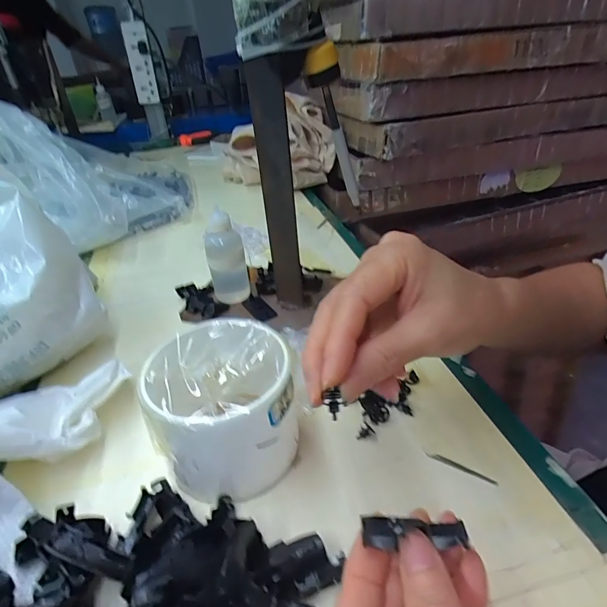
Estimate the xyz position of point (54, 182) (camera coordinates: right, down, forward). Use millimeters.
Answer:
(-309, -150, 486)

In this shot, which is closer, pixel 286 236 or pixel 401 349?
pixel 401 349

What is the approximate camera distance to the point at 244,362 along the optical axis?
0.23m

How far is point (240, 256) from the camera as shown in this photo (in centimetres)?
37.0

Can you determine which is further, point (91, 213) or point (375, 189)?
point (375, 189)

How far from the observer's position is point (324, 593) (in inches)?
7.42

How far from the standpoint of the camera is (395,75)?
1.774ft

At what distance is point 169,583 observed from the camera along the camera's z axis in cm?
16.4

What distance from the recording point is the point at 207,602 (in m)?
0.16

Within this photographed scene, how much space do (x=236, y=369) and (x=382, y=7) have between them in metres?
0.57

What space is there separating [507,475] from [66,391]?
305mm

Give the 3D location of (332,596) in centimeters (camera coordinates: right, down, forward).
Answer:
(1.4, 14.0, 18.7)

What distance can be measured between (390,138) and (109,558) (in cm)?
57.6

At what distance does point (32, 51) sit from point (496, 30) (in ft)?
2.46

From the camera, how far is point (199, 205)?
25.54 inches

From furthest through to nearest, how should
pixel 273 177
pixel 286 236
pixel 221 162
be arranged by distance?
pixel 221 162
pixel 286 236
pixel 273 177

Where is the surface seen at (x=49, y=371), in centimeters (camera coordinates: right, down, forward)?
(-20.9, 5.6, 32.3)

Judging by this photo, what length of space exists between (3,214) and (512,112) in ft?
2.31

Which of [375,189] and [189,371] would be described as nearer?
[189,371]

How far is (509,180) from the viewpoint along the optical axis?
71.2 cm

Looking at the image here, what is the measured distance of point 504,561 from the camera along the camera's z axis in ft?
0.65

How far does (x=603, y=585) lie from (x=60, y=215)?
0.60 meters

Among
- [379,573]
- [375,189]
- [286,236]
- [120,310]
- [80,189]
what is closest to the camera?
[379,573]
